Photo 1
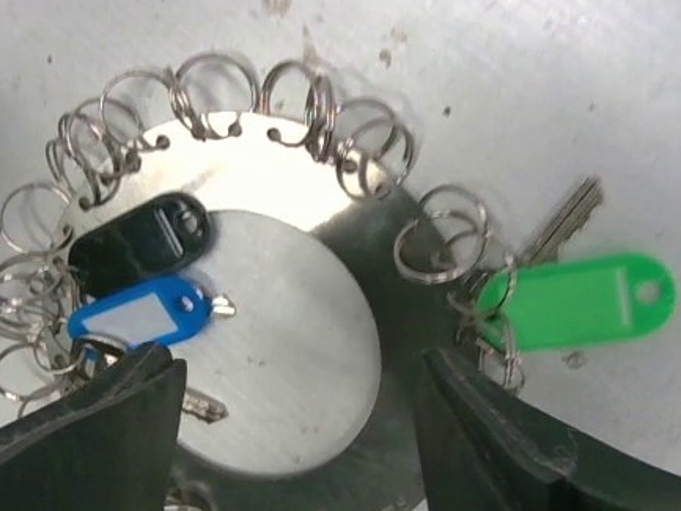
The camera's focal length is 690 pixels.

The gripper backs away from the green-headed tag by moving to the left.
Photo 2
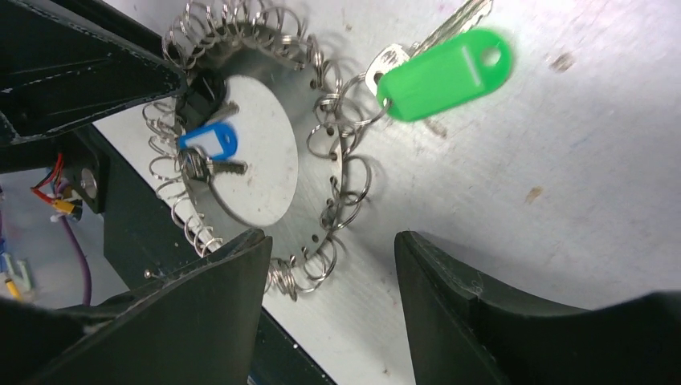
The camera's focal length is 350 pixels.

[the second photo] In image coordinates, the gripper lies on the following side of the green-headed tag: left.
